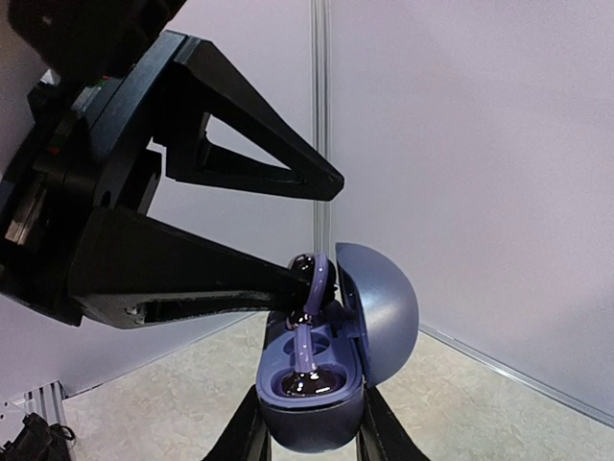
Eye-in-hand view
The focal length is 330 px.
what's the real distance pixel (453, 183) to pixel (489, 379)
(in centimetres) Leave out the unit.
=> 38.2
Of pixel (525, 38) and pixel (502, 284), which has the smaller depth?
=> pixel (525, 38)
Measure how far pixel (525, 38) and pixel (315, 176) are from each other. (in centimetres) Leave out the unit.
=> 49.7
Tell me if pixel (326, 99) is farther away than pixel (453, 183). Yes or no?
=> Yes.
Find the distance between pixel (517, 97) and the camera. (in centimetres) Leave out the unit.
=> 41.8
